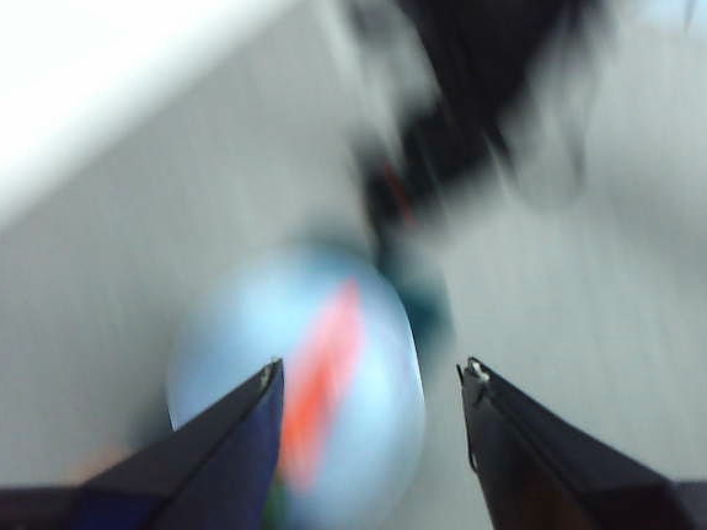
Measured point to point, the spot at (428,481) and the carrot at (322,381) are 11 centimeters apart.
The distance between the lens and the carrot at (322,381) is 46 centimeters.
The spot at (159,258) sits 57 centimeters from the camera.
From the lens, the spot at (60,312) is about 54 centimeters away.
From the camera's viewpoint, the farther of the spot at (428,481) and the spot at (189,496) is the spot at (428,481).
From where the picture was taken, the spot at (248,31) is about 76 centimeters away.
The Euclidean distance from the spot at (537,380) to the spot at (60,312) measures 44 centimeters.
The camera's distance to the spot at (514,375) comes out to 45 centimeters.
